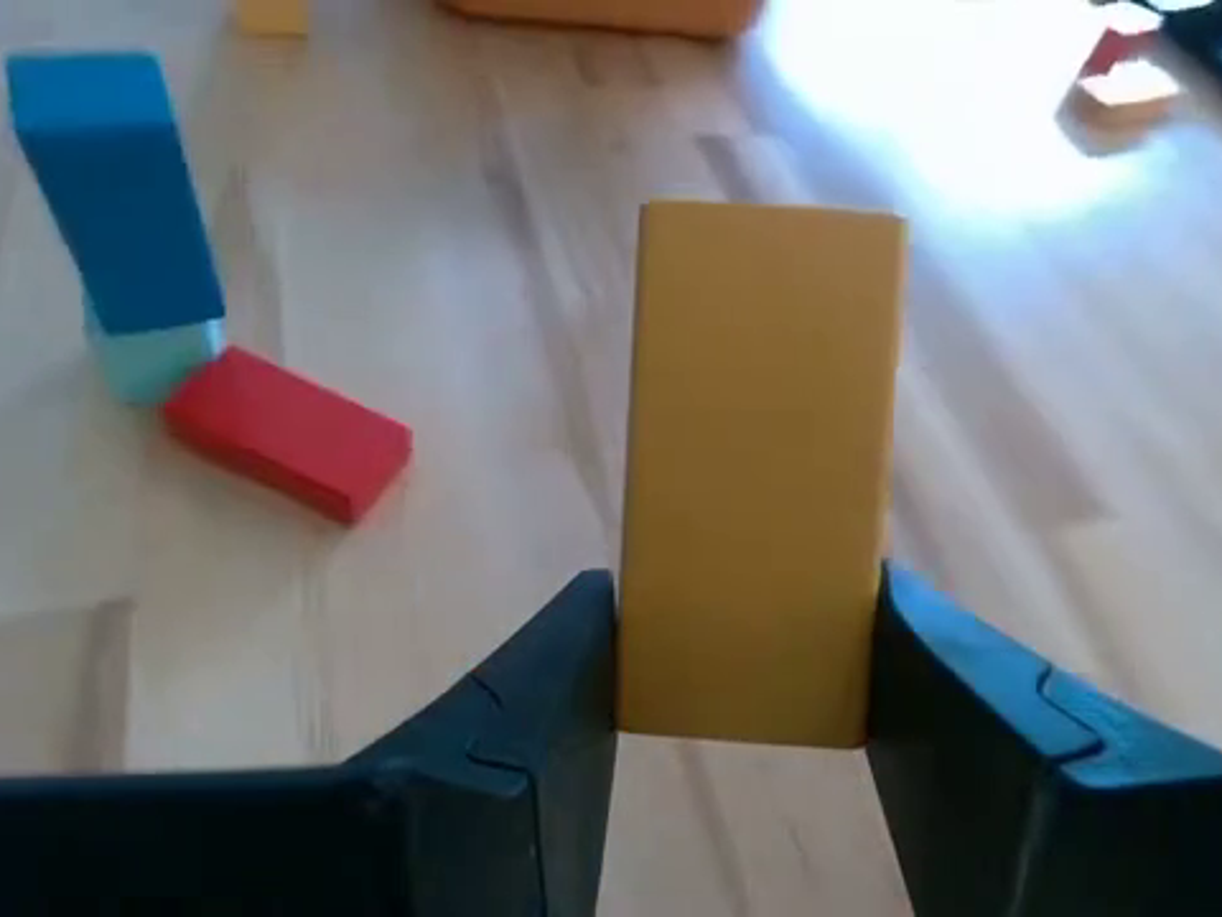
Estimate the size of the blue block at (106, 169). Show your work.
Actual span ≈ 6.6 cm
Edge pixels: (76, 55), (150, 330)
Span in pixels = √((150 - 76)² + (330 - 55)²) = 285 px
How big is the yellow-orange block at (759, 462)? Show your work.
Actual span ≈ 6.0 cm
Edge pixels: (744, 739), (774, 207)
Span in pixels = √((774 - 744)² + (739 - 207)²) = 533 px
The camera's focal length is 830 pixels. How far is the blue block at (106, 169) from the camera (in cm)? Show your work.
Distance from the camera = focal length · actual span / span in pixels = 830 · 6.6 / 285 = 19.2 cm
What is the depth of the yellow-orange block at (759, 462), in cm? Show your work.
Distance from the camera = focal length · actual span / span in pixels = 830 · 6.0 / 533 = 9.3 cm
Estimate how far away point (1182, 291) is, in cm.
39.8
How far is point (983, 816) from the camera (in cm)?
6.8
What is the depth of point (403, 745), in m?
0.063
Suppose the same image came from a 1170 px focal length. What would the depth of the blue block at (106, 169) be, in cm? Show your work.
Distance from the camera = focal length · actual span / span in pixels = 1170 · 6.6 / 285 = 27.1 cm
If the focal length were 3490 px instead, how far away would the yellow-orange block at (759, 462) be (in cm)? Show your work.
Distance from the camera = focal length · actual span / span in pixels = 3490 · 6.0 / 533 = 39.3 cm
